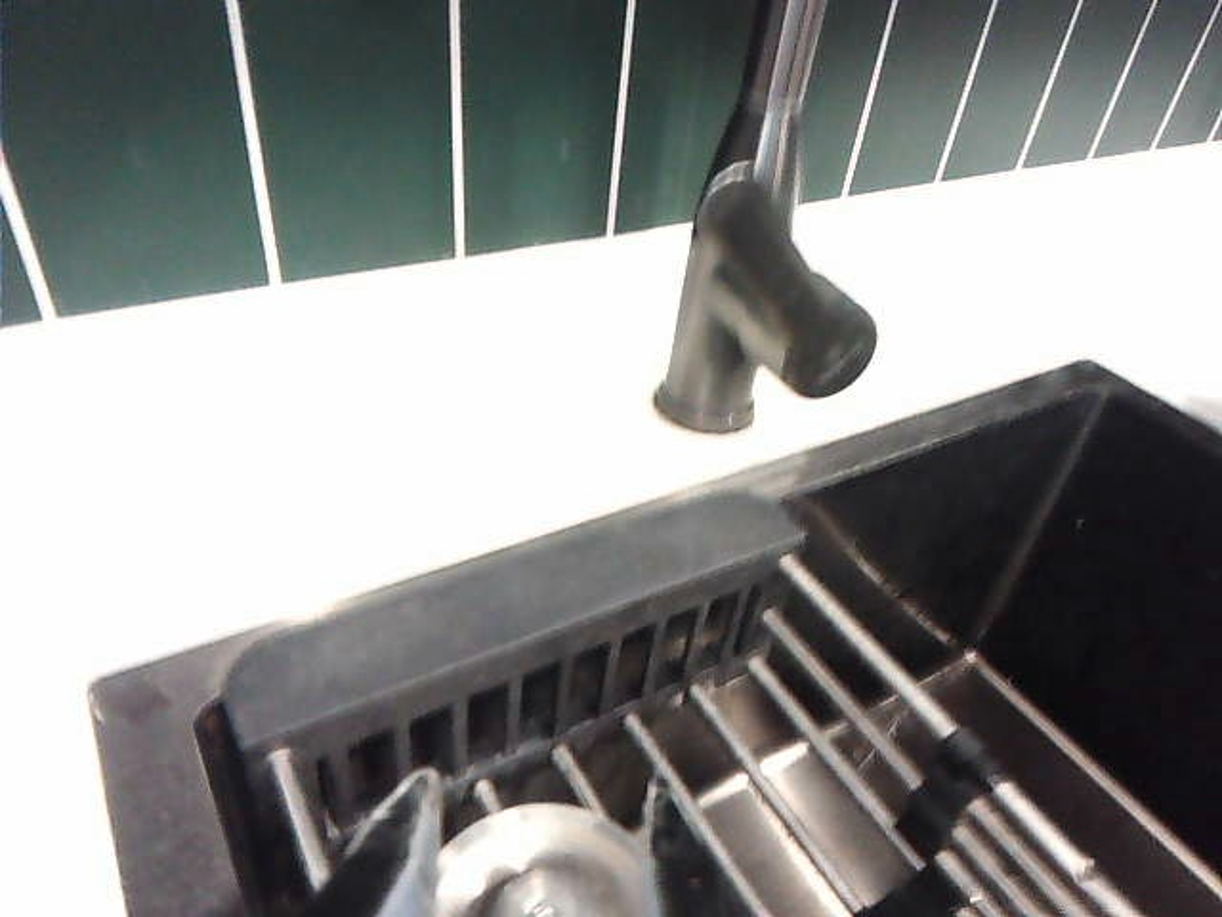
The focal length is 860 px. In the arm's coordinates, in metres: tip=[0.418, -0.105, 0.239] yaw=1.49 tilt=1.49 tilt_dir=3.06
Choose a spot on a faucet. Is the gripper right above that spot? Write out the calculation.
Faucet: at (757, 310)
Where the gripper would land: below the image
Offset right in the image ~ 0.054 m
Offset up in the image ~ 0.238 m
Image right, in the arm's axes = (cos(yaw), sin(yaw)) = (cos(1.49), sin(1.49)) = (0.081, 0.997)
Image up, in the arm's axes = (-sin(yaw), cos(yaw)) = (-0.997, 0.081)
Move = offset right * image right + offset up * image up = 0.054 * (0.081, 0.997) + 0.238 * (-0.997, 0.081) = (-0.233, 0.073) m
Goal = tip + move = (0.418, -0.105) + (-0.233, 0.073) = (0.185, -0.032) m
Length of the move = sqrt((-0.233)**2 + 0.073**2) = 0.244 m
Lined up (within 0.02 m)? 0.244 >= 0.02, so no
